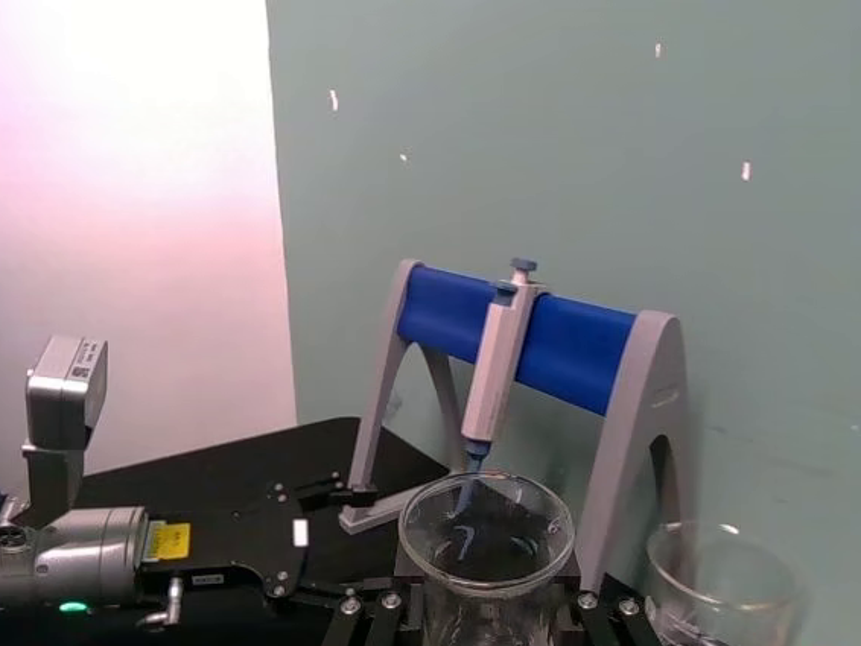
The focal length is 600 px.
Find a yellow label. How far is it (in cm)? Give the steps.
Location: (168, 538)
Opposite edges: (149, 541), (189, 541)
Size in the image = 189 − 149 = 40 px
Physical size ≈ 2.3 cm
Distance = focal length × physical size / size in the image = 600 × 2.3 / 40 = 34.5 cm
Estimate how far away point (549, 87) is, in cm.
51.3
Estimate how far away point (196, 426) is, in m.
1.071
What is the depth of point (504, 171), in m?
0.577
